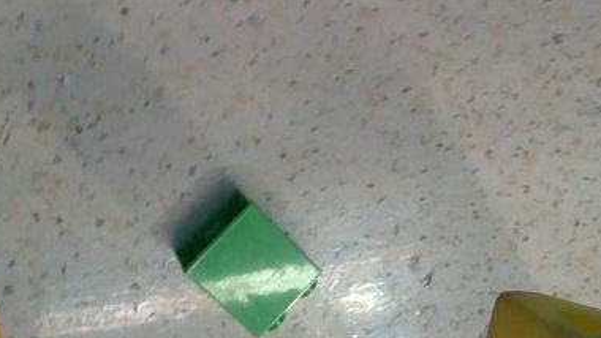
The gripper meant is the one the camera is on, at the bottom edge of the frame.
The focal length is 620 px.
What's the remaining forward stroke to the green lego @ <244, 262> in centimetres? Roughly is fine.
9
